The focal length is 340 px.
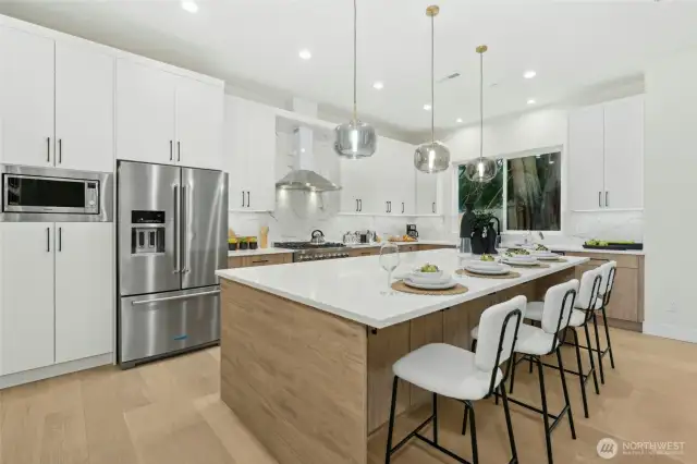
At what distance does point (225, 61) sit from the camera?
11.8 feet

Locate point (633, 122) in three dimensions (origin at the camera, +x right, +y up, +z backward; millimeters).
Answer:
(3280, 1261, -3910)

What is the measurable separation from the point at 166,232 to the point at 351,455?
2.51 metres

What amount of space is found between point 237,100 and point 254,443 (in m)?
3.39

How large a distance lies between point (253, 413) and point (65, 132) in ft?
8.20

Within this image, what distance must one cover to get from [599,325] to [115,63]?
18.6 feet

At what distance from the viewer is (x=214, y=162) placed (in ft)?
11.1

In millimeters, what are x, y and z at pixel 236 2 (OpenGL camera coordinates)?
(-865, 1777, -2631)

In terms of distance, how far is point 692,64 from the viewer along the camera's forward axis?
11.3 feet

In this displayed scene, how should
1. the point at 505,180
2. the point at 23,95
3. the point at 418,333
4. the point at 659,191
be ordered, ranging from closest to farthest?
the point at 418,333 < the point at 23,95 < the point at 659,191 < the point at 505,180

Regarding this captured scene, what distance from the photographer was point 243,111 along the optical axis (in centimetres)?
390

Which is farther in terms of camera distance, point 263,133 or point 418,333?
point 263,133

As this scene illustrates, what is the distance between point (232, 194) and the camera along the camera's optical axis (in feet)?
12.7

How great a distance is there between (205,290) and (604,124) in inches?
194

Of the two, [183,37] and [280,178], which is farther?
[280,178]

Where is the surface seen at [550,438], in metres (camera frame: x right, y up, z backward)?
(1.06, -1.09, -1.79)

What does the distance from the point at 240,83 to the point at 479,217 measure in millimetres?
3189

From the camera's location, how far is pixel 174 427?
1.98 meters

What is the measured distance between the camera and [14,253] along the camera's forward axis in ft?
7.88

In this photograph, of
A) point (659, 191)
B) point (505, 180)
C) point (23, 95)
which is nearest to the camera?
point (23, 95)

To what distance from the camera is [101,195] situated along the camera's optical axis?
2738 mm

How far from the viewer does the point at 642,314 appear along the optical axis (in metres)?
3.77

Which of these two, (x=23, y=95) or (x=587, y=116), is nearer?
(x=23, y=95)
